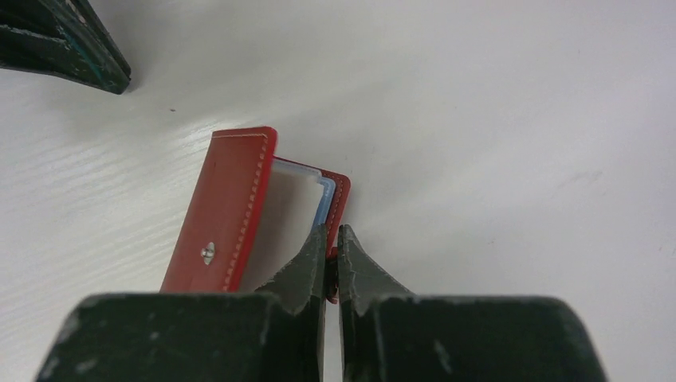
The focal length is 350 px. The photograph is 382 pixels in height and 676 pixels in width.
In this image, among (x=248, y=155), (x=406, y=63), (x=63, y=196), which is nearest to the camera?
(x=248, y=155)

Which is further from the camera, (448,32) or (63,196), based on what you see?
(448,32)

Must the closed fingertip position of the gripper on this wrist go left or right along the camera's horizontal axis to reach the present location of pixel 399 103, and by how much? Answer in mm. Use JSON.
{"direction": "right", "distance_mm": 40}

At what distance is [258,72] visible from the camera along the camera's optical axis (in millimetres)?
197

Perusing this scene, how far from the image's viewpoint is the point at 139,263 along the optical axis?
0.18m

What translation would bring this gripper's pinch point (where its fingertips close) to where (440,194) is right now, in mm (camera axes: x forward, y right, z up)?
(60, 65, 15)

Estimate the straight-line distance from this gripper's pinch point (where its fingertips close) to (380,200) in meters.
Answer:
0.06

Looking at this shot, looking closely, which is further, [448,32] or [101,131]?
[448,32]

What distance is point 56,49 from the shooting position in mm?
148

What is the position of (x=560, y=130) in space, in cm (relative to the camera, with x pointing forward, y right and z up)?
(22.5, 14.7, 4.1)

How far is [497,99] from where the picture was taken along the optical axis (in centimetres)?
21.9

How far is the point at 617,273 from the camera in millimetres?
225

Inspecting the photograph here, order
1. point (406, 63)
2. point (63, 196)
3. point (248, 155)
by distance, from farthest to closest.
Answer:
1. point (406, 63)
2. point (63, 196)
3. point (248, 155)

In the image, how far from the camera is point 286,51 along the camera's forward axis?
0.656 ft

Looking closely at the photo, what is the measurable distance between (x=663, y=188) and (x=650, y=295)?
0.07 m

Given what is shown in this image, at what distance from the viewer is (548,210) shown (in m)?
0.22

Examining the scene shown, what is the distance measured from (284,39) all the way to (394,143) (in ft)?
0.29

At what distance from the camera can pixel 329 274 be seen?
9.1 centimetres

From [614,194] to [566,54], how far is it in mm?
99

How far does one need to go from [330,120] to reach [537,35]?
6.02 inches

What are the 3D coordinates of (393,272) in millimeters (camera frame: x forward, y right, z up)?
(201, 33, -47)

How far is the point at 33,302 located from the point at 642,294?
1.181 ft

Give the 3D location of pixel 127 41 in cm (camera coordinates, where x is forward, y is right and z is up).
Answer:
(18.6, -11.4, 8.2)

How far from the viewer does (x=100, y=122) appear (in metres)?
0.18

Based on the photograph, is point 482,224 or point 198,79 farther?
point 482,224

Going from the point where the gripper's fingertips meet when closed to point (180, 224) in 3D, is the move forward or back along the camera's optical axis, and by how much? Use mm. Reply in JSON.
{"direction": "forward", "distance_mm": 35}

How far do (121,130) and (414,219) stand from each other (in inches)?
6.70
